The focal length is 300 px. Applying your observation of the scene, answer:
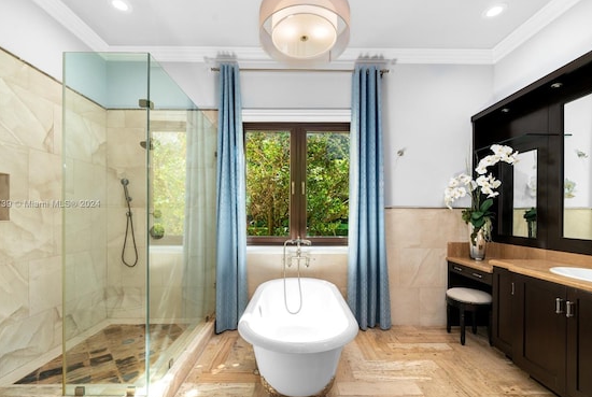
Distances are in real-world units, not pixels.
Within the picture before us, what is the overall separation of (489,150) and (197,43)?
10.1ft

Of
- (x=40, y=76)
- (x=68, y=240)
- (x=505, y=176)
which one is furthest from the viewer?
(x=505, y=176)

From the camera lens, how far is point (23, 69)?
2.17 metres

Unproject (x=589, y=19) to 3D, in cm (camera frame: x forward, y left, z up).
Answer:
(206, -210, 127)

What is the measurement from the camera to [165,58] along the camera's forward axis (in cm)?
310

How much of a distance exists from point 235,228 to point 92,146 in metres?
1.34

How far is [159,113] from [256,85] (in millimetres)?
1343

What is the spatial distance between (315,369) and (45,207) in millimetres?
2285

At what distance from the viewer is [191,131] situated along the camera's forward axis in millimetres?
2524

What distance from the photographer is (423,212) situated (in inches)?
119

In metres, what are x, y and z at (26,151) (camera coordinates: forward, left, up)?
(2.17, 1.89, 0.33)

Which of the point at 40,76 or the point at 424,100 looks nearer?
the point at 40,76

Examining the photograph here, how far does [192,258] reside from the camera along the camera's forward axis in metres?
2.55

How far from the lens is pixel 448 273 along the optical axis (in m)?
2.96

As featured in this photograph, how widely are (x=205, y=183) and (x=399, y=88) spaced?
2.19 metres

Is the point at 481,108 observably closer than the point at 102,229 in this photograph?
No

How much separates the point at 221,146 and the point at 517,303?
2790 millimetres

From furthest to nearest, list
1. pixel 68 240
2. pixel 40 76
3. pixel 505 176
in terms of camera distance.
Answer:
pixel 505 176 → pixel 40 76 → pixel 68 240

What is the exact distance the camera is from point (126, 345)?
73.3 inches

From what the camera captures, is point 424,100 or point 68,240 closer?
point 68,240

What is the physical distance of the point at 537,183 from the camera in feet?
7.87

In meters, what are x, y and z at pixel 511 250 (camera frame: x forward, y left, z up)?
(2.66, -2.00, -0.48)

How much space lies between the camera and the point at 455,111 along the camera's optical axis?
3.05 m
